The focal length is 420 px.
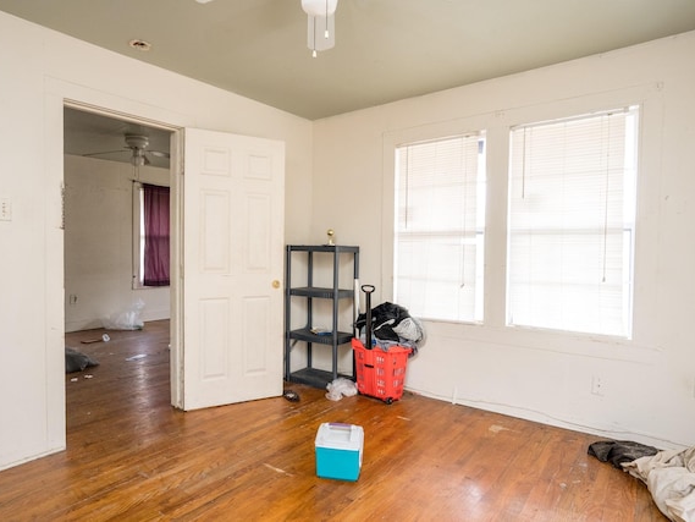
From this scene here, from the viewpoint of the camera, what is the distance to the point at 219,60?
2.92 m

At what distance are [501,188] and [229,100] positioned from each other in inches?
91.9

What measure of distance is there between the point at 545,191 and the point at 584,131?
460 mm

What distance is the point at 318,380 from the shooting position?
3806 mm

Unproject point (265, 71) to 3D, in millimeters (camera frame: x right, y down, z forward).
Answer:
(-608, -1401, 3108)

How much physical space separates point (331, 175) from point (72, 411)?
2.96 meters

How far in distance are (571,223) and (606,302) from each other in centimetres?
58

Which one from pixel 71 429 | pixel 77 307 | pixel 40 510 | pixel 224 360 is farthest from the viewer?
pixel 77 307

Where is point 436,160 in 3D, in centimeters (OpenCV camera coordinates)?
(75, -85, 359)

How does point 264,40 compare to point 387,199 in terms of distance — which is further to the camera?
point 387,199

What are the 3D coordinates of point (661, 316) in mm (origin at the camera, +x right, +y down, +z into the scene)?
(1962, 344, 2705)

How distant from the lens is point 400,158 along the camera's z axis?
3786 mm

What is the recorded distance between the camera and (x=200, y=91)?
3.32 m

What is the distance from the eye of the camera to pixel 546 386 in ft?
10.1

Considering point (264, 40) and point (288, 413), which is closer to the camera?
point (264, 40)

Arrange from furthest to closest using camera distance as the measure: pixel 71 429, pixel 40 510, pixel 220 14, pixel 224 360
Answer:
pixel 224 360, pixel 71 429, pixel 220 14, pixel 40 510

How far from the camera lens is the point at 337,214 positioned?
13.6 ft

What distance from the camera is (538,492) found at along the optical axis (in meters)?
2.22

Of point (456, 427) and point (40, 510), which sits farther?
point (456, 427)

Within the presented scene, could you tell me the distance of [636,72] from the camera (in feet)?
9.06

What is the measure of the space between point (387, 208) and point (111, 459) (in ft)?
9.06

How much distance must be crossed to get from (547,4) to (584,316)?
6.44 ft

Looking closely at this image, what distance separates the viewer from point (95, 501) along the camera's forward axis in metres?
2.00
